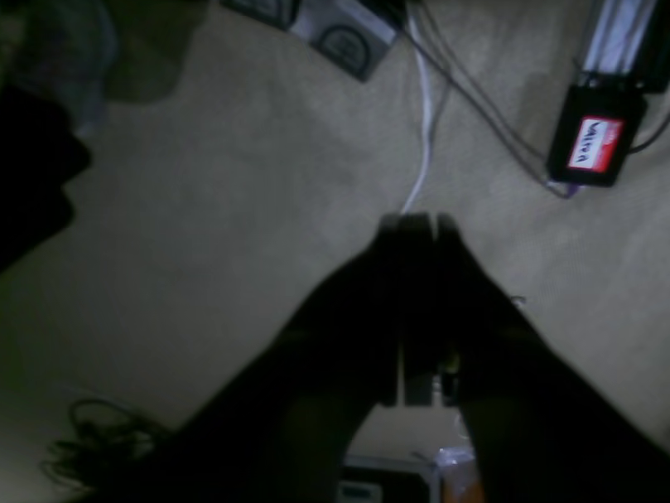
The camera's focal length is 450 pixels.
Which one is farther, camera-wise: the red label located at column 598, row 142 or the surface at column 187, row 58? the surface at column 187, row 58
